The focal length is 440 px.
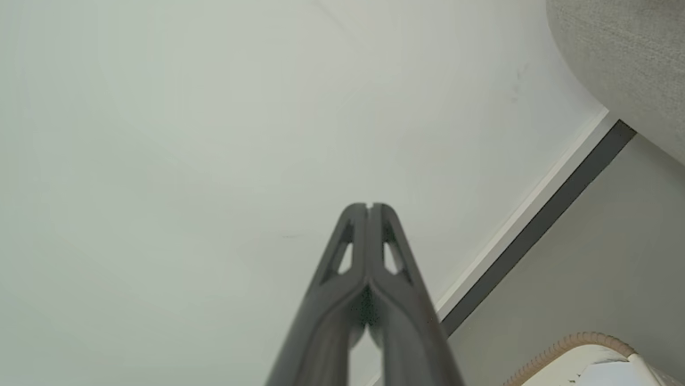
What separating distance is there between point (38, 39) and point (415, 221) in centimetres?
54.9

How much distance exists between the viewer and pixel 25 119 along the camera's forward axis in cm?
57.1

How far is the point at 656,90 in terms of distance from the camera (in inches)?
10.10

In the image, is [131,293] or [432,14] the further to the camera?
[131,293]

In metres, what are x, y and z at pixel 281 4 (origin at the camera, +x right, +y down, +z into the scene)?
(-0.073, -0.222, 0.511)

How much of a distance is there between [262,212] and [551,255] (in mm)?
472

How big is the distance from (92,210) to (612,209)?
2.524ft

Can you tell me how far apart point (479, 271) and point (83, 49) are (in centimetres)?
66.1

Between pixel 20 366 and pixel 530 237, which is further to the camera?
pixel 20 366

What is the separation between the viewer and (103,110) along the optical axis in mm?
570

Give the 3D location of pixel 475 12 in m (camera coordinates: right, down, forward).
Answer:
(0.163, -0.225, 0.521)

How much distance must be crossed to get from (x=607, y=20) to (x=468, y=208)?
411 mm

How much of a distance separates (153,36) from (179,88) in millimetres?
66

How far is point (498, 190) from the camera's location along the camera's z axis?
2.157ft

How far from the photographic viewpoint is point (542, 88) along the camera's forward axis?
1.886 feet

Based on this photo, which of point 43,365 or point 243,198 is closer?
point 243,198

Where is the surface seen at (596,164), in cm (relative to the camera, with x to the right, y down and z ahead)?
(38.9, -4.4, 63.4)

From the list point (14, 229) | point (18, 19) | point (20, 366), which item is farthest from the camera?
point (20, 366)

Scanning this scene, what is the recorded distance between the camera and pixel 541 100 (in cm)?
58.5

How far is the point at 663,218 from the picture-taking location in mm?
537

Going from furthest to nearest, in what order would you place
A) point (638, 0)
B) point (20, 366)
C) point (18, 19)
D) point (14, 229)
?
point (20, 366) > point (14, 229) > point (18, 19) > point (638, 0)

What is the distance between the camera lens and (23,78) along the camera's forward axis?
1.784ft

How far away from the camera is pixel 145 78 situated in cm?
55.0
